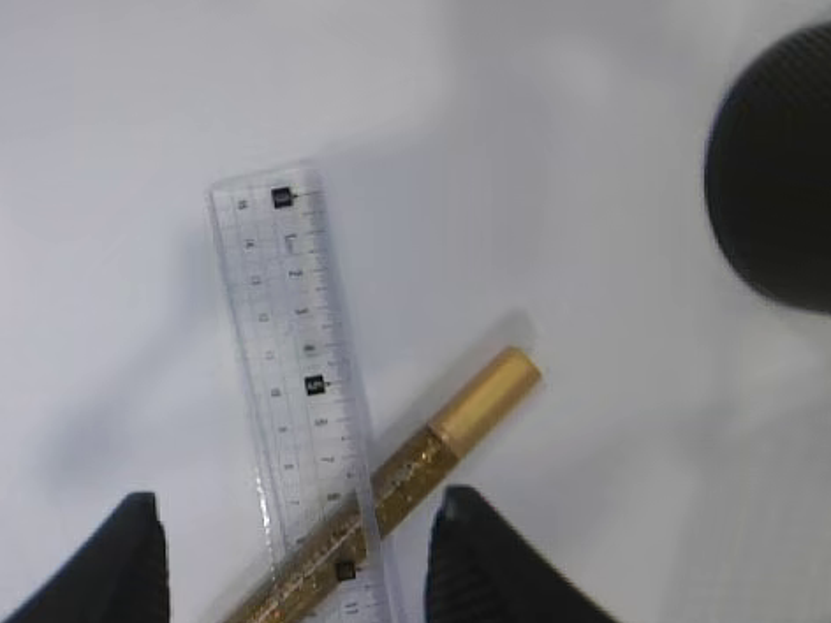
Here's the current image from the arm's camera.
Is the black pen holder at [791, 171] less than 0.2 metres from the gripper's fingertips? Yes or no?
Yes.
0.16 metres forward along the gripper axis — would that still leave it short of the gold colored glue at [476, 402]? Yes or no?
No.
Which direction and how far sideways to align the fingertips with the gold colored glue at [476, 402]? Use metres. Number only. Positive means right.
0.051
